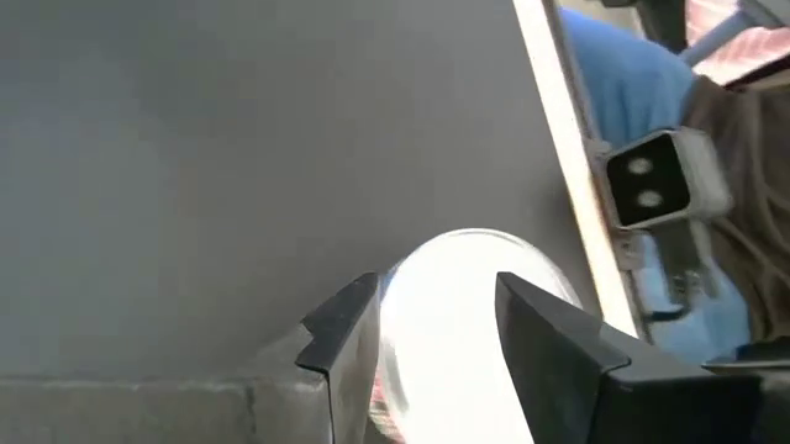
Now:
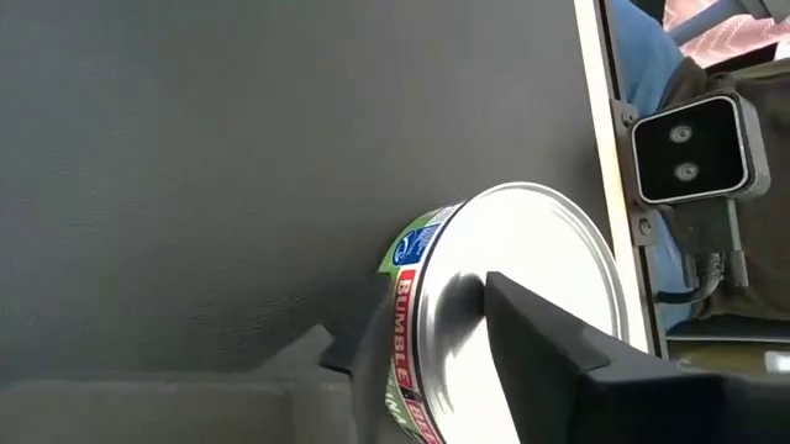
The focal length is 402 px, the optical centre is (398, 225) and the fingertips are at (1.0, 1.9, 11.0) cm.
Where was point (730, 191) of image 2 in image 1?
[687, 213]
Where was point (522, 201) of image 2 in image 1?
[472, 243]
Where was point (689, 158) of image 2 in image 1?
[648, 187]
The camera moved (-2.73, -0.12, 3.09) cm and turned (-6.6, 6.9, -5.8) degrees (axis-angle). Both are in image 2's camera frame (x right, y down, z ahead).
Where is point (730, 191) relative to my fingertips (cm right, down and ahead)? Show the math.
Match in image 1: (687, 213)
Lens distortion: small
Corrected for the turn = (687, 213) rotated by (6.6, -6.9, 5.8) degrees = (623, 194)
Shift in x = 623 - 730 = -107 px
Pixels from centre = 623 - 398 = 225 px
Depth = (focal length · move right - pixels from centre · move ahead) / shift = (402 · (-2.73) - 225 · 3.09) / (-107) = (-1097.46 - 695.25) / (-107) = -1792.71 / (-107) = 16.8 cm
Right of the camera ≈ 14.1 cm
Down from the camera ≈ -1.4 cm
Offset = (right, down, depth) - fingertips = (14.1, -1.4, 16.8) - (1.0, 1.9, 11.0) = (13.1, -3.3, 5.8) cm
Would closing now pinch that exact spot? no
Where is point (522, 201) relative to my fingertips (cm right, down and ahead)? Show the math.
Match in image 1: (472, 243)
Lens distortion: small
Corrected for the turn = (472, 243) rotated by (6.6, -6.9, 5.8) degrees = (423, 202)
Shift in x = 423 - 522 = -99 px
Pixels from centre = 423 - 398 = 25 px
Depth = (focal length · move right - pixels from centre · move ahead) / shift = (402 · (-2.73) - 25 · 3.09) / (-99) = (-1097.46 - 77.25) / (-99) = -1174.71 / (-99) = 11.9 cm
Right of the camera = (x - centre x) · depth / focal length = (522 - 398) · 11.9 / 402 = 3.7 cm
Down from the camera = (y - centre y) · depth / focal length = (201 - 225) · 11.9 / 402 = -0.7 cm
Offset = (right, down, depth) - fingertips = (3.7, -0.7, 11.9) - (1.0, 1.9, 11.0) = (2.7, -2.6, 0.9) cm
Would closing now pinch that exact spot? no
